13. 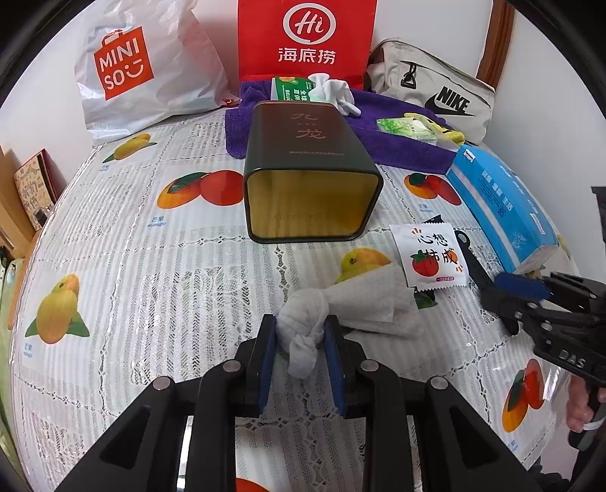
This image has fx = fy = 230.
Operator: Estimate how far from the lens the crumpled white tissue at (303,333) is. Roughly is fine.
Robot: 4 inches
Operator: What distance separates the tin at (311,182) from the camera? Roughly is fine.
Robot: 5 inches
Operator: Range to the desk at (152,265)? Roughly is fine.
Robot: 6 inches
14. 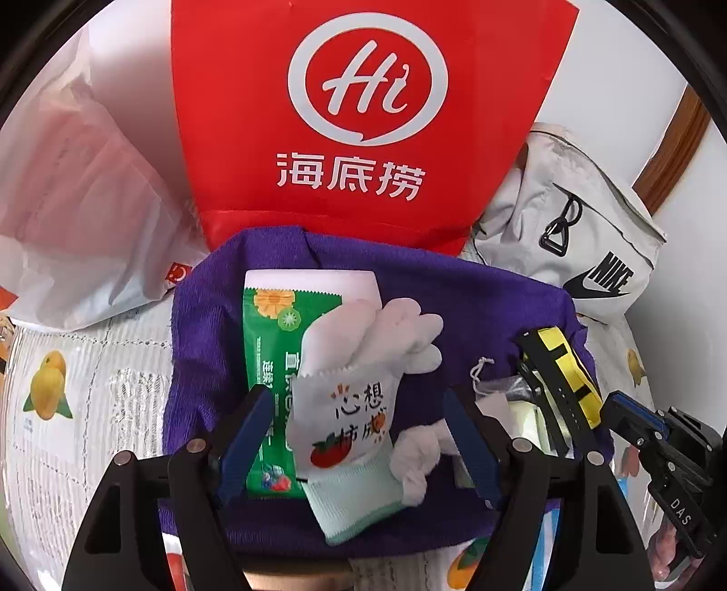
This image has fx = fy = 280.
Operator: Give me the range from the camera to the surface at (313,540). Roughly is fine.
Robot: 4 inches
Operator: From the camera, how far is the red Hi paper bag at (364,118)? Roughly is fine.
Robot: 5 inches
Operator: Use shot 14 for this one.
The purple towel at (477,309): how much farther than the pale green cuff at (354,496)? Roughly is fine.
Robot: 5 inches
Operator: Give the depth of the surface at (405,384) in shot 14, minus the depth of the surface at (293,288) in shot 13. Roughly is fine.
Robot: 2 inches
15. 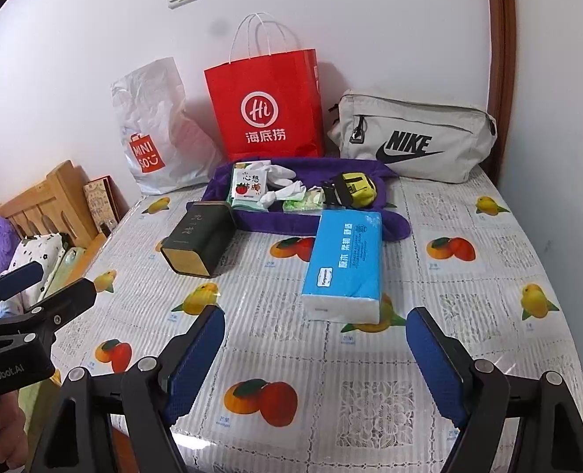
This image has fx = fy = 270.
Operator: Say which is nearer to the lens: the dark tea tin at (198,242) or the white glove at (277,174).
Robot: The dark tea tin
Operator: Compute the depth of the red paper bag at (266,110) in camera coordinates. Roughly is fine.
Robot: 21 inches
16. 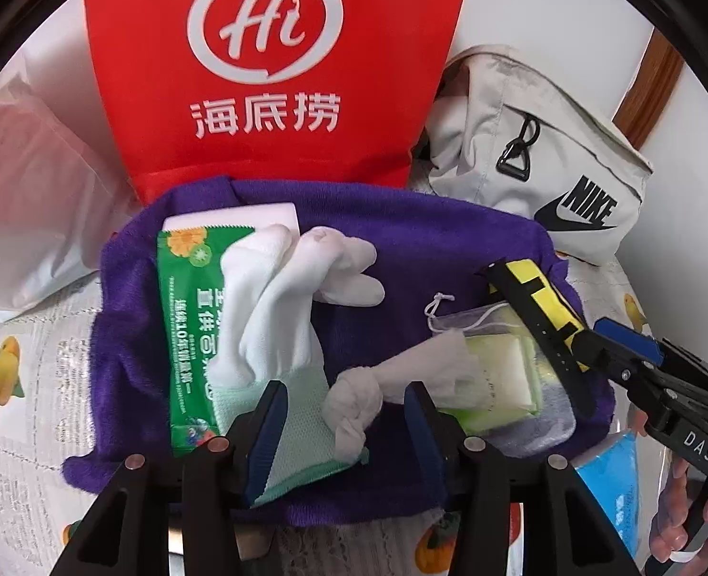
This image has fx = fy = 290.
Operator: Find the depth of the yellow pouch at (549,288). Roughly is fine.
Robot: 8 inches
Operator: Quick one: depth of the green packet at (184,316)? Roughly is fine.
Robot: 5 inches
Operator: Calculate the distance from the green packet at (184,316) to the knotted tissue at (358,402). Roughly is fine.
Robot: 4 inches
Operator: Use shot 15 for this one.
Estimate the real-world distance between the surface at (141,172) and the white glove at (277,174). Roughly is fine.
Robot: 14 inches
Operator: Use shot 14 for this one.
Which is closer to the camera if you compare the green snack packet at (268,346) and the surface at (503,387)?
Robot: The green snack packet at (268,346)
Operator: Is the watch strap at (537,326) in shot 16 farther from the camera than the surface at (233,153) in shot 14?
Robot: Yep
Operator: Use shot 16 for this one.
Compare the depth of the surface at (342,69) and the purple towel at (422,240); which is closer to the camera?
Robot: The surface at (342,69)
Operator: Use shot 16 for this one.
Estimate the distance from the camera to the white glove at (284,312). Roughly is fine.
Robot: 5 inches
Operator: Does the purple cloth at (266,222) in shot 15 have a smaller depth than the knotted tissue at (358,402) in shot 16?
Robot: Nope
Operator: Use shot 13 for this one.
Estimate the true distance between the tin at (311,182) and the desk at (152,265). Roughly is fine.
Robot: 5 inches
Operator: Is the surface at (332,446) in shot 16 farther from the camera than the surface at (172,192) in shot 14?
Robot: Nope
